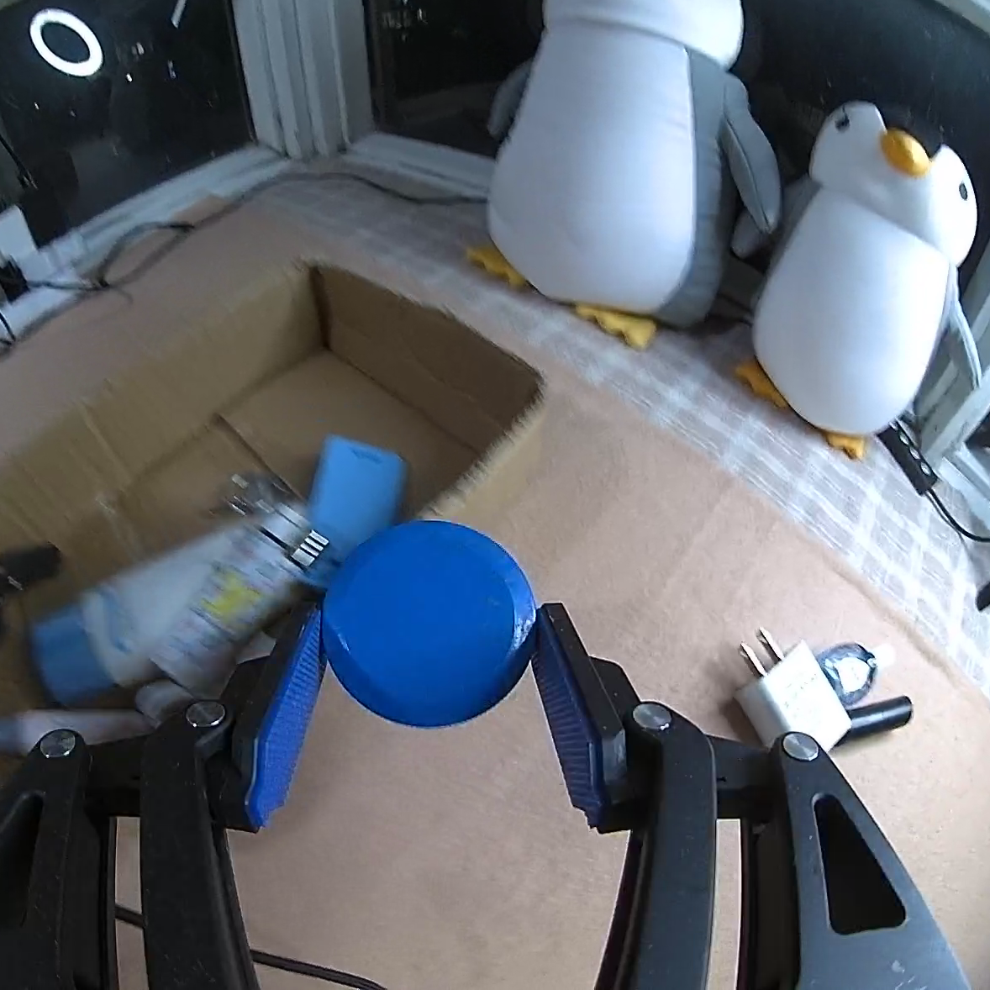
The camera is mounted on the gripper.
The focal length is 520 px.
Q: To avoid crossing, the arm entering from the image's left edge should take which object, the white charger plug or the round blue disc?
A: the round blue disc
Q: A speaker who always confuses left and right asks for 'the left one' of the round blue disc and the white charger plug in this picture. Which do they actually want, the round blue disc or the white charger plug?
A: the white charger plug
